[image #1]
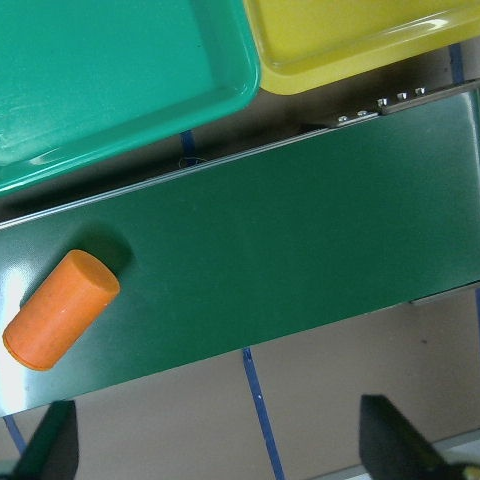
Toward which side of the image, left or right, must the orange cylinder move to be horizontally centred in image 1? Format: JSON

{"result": "right"}

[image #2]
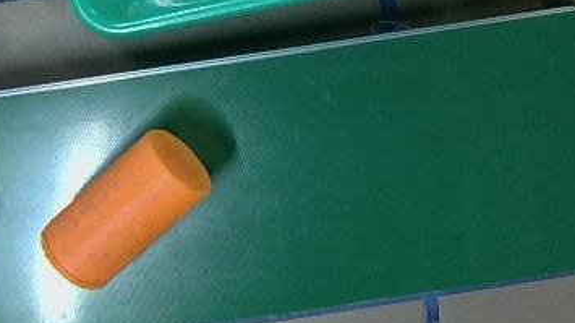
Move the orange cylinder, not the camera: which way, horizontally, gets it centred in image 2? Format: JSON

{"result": "right"}

